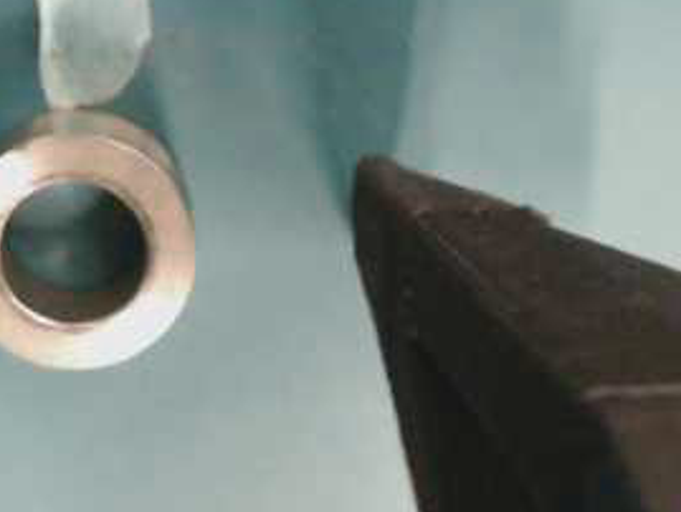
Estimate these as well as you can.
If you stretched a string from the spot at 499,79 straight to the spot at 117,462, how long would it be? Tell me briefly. I get 2.4 in.
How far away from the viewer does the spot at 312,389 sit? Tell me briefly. It's about 7.2 in away.
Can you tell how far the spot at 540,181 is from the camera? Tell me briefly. It's roughly 7.0 in from the lens.
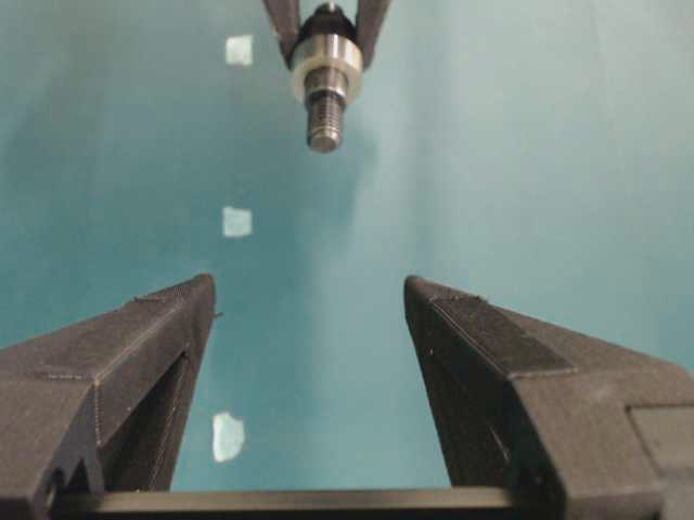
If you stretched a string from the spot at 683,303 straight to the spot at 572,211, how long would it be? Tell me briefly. I get 2.3 in.
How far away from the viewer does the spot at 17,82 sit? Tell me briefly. It's about 11.5 in away.
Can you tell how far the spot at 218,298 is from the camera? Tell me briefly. It's roughly 10.5 in from the lens.
